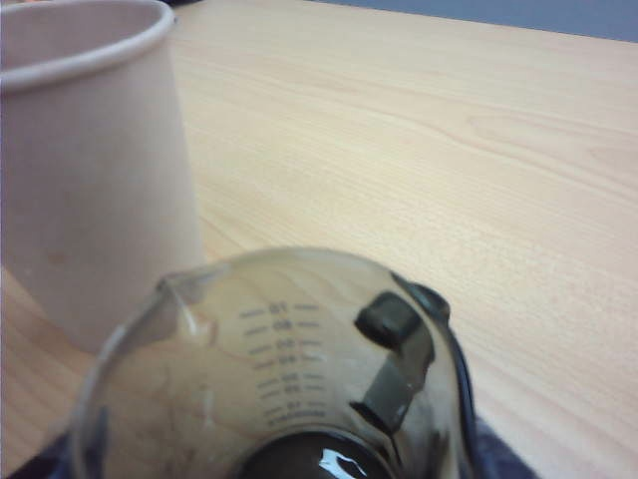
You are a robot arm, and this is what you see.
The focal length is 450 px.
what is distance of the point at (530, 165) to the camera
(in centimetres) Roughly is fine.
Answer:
Depth: 23 cm.
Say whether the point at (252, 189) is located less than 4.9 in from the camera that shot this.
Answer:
no
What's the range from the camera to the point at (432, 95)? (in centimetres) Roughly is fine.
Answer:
Depth: 30 cm.
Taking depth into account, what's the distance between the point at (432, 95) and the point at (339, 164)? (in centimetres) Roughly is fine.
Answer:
Close to 10 cm.
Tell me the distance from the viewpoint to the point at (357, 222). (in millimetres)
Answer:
Around 201 mm.
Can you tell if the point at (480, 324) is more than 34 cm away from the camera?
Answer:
no
